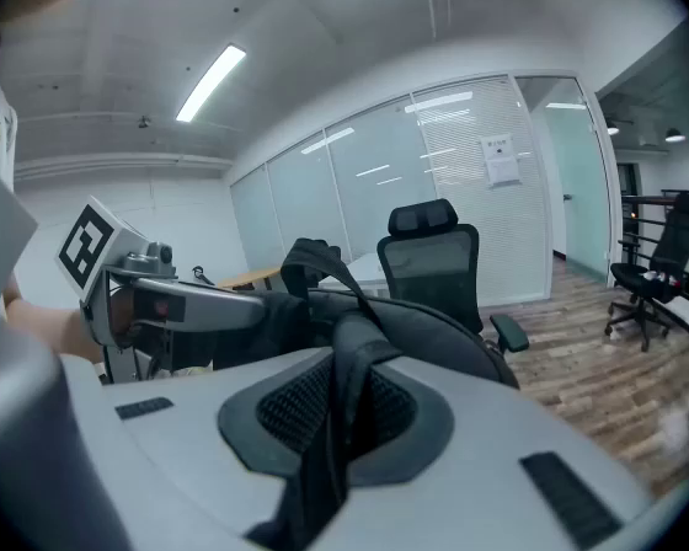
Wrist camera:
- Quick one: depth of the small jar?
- The camera can't see the small jar from here.
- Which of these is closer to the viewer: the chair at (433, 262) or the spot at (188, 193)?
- The chair at (433, 262) is closer.
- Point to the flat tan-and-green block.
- I don't see the flat tan-and-green block anywhere in the frame.
